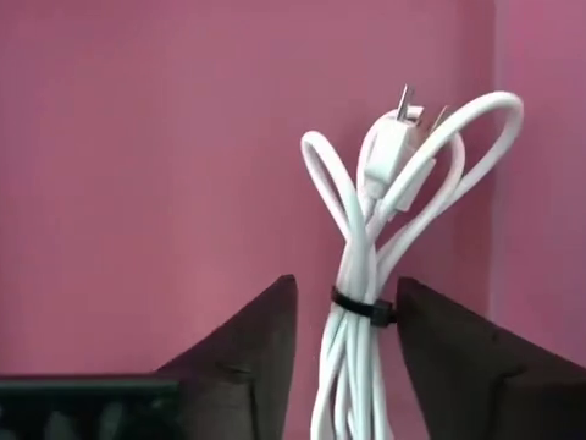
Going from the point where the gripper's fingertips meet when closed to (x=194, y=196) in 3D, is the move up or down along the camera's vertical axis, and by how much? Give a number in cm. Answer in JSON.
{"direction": "up", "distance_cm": 2.8}

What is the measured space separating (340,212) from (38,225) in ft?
0.334

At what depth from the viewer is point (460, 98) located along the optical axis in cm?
11.7

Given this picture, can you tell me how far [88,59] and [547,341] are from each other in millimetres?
176

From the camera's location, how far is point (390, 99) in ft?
0.392

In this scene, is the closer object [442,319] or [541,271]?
[442,319]

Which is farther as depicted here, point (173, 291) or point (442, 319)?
point (173, 291)

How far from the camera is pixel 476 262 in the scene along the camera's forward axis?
0.125 metres

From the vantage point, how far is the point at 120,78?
0.416ft

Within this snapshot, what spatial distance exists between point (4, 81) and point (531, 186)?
171mm

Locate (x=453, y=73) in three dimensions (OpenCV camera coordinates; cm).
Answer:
(4.8, -4.4, 11.7)

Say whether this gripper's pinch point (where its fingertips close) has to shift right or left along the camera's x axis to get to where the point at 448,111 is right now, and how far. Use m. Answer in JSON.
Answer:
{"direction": "right", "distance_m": 0.032}

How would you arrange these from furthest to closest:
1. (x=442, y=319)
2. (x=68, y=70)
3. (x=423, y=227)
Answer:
(x=68, y=70), (x=423, y=227), (x=442, y=319)

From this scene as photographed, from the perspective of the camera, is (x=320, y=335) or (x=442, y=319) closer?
(x=442, y=319)

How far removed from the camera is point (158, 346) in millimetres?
138

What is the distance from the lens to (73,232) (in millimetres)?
135

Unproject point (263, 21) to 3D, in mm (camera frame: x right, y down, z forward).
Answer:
(-9, -60, 120)

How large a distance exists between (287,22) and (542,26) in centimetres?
7.9

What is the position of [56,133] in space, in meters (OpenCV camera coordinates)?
(-0.076, -0.028, 0.131)

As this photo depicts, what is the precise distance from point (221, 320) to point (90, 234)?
0.052 m

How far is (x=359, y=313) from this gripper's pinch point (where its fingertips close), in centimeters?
0.9

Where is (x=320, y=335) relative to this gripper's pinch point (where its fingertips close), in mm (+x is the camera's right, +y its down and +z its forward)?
(-6, 18, 21)

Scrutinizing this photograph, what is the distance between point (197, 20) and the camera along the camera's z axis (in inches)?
4.80

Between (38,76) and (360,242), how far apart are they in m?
0.113

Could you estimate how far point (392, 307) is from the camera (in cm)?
10.4

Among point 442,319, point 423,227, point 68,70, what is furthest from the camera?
point 68,70

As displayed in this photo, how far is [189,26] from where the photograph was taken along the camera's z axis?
12.2 cm
